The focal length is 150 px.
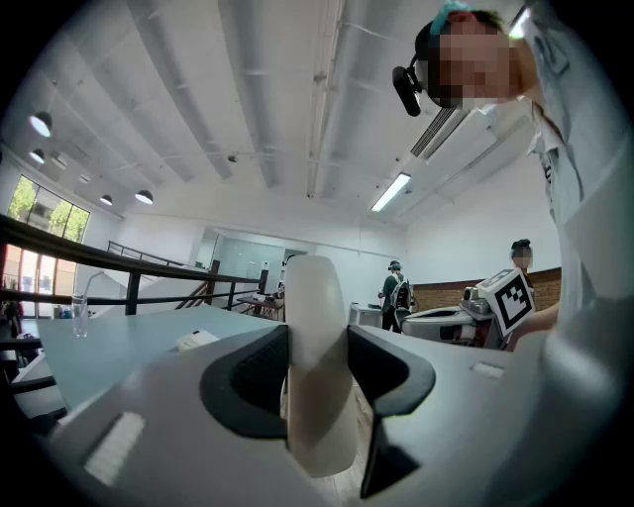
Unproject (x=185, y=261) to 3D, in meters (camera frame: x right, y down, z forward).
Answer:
(-3.535, 0.253, 3.328)

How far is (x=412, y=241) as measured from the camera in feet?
12.231

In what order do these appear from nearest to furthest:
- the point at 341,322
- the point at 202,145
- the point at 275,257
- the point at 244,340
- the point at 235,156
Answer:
the point at 244,340, the point at 341,322, the point at 235,156, the point at 202,145, the point at 275,257

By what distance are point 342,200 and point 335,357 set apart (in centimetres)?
412.5

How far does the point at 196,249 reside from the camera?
11.980ft

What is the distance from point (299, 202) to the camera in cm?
387.8

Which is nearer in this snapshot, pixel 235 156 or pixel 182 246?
pixel 235 156

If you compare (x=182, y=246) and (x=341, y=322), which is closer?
(x=341, y=322)

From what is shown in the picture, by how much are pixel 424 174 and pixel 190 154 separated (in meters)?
5.320

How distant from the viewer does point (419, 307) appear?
3.178m

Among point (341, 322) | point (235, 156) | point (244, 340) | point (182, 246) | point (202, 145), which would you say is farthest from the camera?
point (182, 246)

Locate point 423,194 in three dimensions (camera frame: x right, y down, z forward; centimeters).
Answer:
(232.4, -126.0, 273.0)

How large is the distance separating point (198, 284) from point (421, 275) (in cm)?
522.9

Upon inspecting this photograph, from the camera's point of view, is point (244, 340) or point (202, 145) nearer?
point (244, 340)

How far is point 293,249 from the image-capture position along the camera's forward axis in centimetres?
540.6

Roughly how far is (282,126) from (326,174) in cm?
132.4

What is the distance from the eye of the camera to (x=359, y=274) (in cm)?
374.3

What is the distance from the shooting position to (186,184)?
141.53 inches

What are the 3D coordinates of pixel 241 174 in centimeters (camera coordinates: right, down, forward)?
(-205.5, -214.6, 361.5)

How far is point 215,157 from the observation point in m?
2.943

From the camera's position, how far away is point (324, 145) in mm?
2206

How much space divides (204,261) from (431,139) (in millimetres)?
6232

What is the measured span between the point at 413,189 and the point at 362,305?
286.8 centimetres
